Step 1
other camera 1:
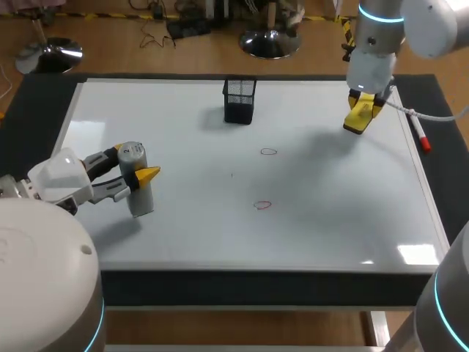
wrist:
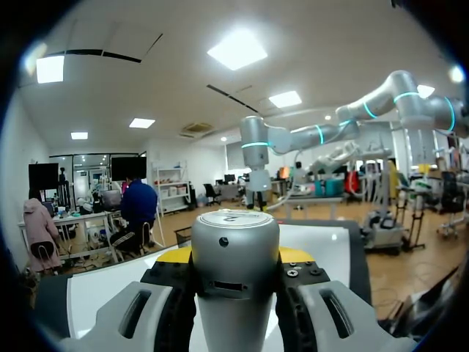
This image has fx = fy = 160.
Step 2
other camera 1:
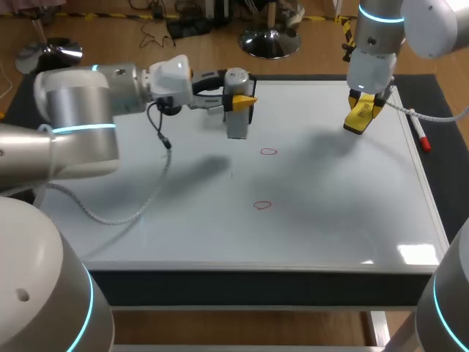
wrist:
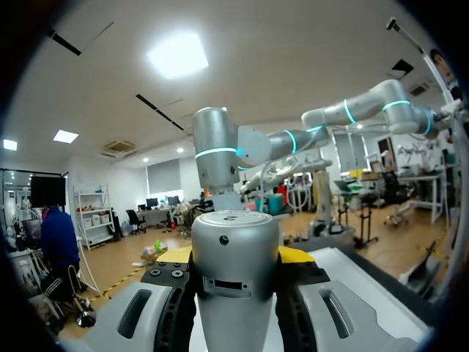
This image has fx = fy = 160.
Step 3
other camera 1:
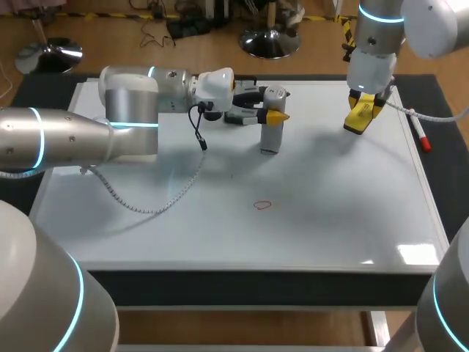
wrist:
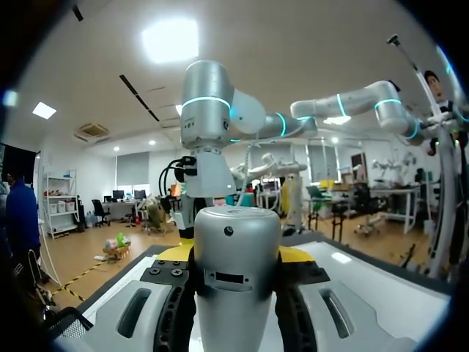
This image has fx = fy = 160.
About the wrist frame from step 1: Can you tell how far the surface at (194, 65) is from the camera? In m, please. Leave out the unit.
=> 1.70
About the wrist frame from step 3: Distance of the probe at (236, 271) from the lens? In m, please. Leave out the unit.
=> 0.07
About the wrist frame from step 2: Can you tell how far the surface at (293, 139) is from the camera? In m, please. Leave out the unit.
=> 0.52
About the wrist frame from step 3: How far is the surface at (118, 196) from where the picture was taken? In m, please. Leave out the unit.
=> 4.29
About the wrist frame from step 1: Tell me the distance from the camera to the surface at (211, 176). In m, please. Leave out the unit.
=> 6.14
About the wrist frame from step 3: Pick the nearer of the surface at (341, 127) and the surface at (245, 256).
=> surface at (245, 256)
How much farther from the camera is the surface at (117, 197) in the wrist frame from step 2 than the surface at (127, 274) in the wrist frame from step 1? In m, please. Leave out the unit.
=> 3.65
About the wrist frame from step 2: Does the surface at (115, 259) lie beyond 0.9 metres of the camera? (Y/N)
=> Y
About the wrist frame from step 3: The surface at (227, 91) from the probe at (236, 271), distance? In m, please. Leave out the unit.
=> 0.31
